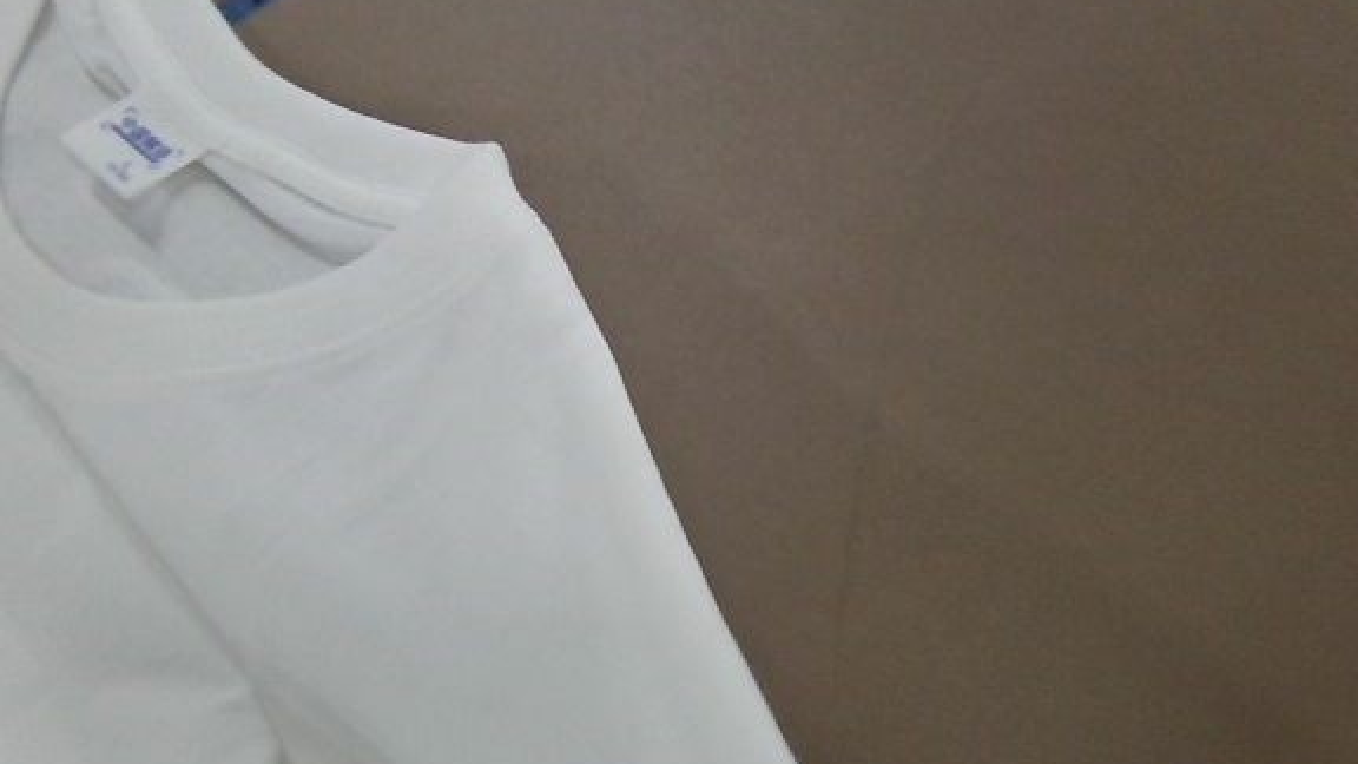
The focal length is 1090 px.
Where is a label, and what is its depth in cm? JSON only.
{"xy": [133, 147], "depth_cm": 28.7}
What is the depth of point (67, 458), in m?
0.260
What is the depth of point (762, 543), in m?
0.246
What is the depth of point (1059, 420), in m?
0.251
